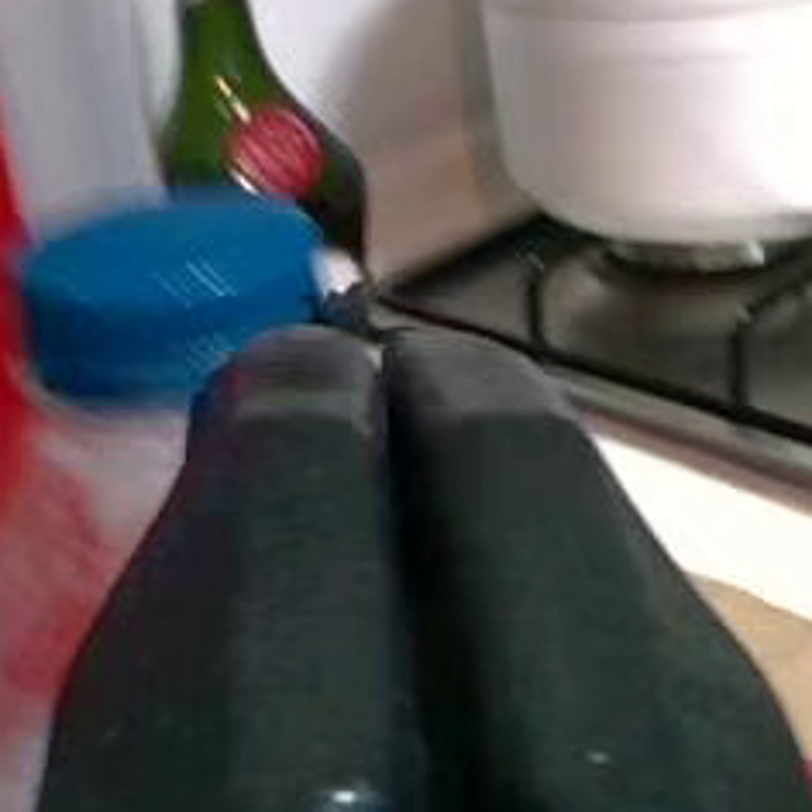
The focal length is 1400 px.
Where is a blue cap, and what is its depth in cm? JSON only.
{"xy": [146, 294], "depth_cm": 12.6}
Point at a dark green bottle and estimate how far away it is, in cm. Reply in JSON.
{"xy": [235, 129], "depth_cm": 53.4}
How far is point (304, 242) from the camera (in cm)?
13.6
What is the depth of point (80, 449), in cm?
13.4
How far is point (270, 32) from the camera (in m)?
0.653
